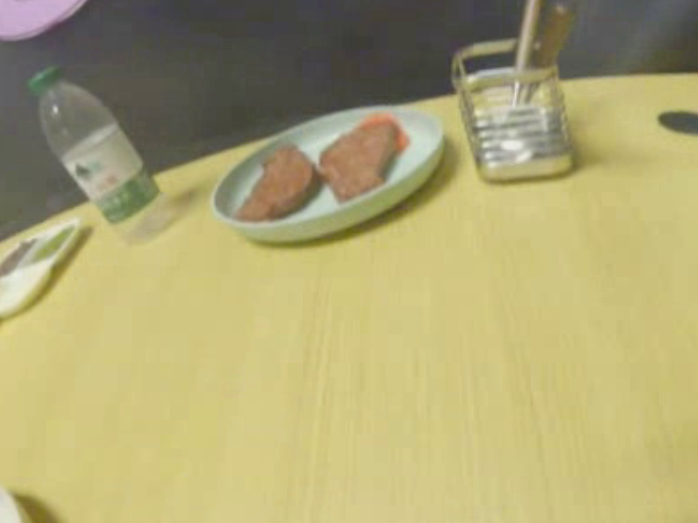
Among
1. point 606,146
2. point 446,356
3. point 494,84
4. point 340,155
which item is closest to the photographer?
point 446,356

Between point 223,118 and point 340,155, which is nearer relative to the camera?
point 340,155

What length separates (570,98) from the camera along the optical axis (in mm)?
612

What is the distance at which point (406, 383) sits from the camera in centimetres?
32.1

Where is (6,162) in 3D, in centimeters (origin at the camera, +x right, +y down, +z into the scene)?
(-58.2, -24.1, 86.6)

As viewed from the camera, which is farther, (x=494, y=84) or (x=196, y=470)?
(x=494, y=84)

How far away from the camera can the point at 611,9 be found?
0.620 metres

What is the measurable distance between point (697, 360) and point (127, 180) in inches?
20.74

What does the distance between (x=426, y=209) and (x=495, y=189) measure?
59 mm

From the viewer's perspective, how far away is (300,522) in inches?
10.39

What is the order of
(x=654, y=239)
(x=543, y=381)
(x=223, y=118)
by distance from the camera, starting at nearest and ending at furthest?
1. (x=543, y=381)
2. (x=654, y=239)
3. (x=223, y=118)

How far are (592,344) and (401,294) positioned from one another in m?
0.134

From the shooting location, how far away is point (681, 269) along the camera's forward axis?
332 mm

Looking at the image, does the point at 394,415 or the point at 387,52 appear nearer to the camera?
the point at 394,415

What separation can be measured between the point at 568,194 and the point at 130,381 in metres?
0.368

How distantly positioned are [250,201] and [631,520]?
438mm

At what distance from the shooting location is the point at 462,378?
0.311m

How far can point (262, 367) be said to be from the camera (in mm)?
372

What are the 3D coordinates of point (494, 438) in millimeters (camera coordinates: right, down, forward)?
(72, 100, 270)

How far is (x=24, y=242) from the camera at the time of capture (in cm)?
73.1

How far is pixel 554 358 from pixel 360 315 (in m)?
0.134

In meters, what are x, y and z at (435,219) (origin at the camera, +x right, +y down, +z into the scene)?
(0.065, -0.039, 0.454)

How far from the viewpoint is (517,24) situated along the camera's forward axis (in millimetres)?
699
